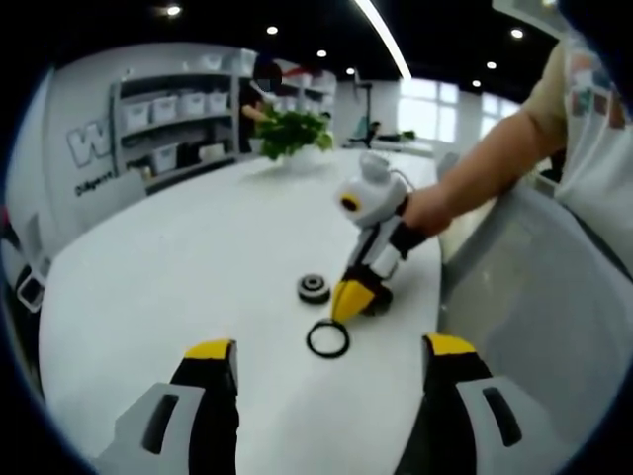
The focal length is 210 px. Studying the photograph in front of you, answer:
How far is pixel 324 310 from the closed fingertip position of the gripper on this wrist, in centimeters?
13.8

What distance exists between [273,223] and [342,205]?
24.4 cm

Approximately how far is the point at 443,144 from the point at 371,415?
5.247m

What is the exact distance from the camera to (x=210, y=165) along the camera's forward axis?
2.361 meters

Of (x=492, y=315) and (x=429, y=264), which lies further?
(x=429, y=264)

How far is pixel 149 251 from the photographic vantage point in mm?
355

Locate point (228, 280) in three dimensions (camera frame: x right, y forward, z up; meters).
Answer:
(-0.144, 0.294, -0.058)

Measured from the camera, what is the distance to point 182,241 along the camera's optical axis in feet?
1.284

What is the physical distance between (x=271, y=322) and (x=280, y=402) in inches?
3.98

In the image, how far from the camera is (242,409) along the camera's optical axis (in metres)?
0.138

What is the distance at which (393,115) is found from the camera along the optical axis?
414.5cm

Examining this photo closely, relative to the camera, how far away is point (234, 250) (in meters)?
0.365

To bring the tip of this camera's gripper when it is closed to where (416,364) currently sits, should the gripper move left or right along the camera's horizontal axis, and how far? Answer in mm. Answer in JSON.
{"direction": "right", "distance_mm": 95}

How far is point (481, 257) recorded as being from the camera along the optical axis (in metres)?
0.256

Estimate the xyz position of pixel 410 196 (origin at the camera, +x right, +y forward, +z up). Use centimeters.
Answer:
(10.9, 24.2, 5.7)

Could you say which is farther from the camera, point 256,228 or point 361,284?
point 256,228

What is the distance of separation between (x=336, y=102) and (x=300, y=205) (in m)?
5.068

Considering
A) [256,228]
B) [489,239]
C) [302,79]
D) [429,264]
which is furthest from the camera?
[302,79]

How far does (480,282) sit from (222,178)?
103.4 centimetres

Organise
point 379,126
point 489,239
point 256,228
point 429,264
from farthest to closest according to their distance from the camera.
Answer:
point 379,126 > point 256,228 > point 429,264 > point 489,239

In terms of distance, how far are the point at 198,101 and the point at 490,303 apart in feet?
8.229

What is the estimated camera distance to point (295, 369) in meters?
0.182

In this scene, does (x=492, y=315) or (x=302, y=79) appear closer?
(x=492, y=315)

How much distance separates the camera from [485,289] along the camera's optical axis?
0.741 feet

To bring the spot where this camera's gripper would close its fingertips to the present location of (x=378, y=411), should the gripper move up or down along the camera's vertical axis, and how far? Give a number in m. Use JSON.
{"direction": "down", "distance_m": 0.095}

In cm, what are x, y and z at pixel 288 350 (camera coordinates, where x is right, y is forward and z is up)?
(-3.8, 20.1, -11.5)

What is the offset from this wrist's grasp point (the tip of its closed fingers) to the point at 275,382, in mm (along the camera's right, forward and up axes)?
(-50, 52, -77)
